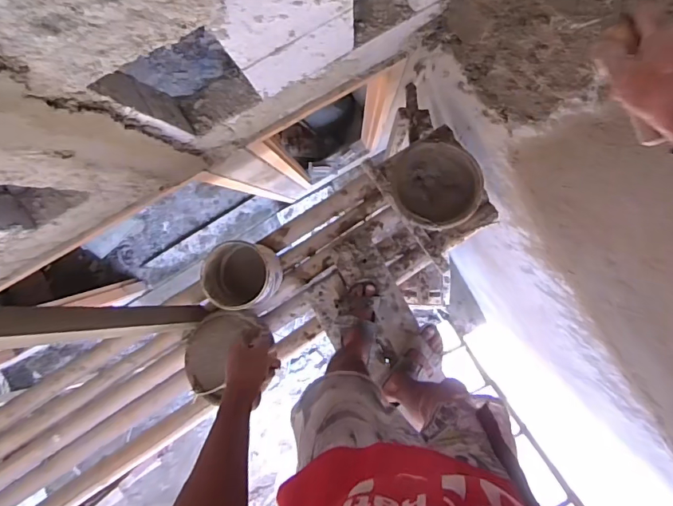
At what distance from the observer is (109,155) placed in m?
0.831

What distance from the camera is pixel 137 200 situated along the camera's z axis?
3.935 feet

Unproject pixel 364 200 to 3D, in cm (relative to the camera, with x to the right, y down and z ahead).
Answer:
(9.7, -17.3, 145.6)

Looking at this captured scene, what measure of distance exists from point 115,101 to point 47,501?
4.961 feet

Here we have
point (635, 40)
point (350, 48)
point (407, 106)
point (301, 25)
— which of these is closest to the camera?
point (635, 40)

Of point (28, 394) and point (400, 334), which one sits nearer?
point (400, 334)

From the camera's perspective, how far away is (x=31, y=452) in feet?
5.363

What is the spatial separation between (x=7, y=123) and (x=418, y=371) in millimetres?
1092

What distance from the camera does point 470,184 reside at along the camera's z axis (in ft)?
4.218

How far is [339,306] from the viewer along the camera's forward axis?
1.373 metres

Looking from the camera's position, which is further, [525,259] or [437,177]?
[525,259]

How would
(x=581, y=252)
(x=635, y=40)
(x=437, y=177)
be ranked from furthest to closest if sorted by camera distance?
(x=437, y=177) > (x=581, y=252) > (x=635, y=40)

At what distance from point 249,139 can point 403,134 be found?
576mm

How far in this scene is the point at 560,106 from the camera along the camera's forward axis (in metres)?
0.805

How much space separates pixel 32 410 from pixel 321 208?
1.152 meters

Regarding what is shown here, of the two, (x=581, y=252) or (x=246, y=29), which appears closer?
(x=246, y=29)

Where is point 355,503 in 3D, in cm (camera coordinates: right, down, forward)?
(1.7, 19.1, 37.8)

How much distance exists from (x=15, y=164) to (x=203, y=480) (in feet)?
1.687

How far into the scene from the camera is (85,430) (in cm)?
162.6

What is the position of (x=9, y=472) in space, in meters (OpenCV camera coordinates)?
(-1.022, 0.677, 1.641)

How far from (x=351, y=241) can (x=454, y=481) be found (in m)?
1.029

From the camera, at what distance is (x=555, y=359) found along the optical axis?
77.44 inches

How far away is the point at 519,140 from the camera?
1065mm
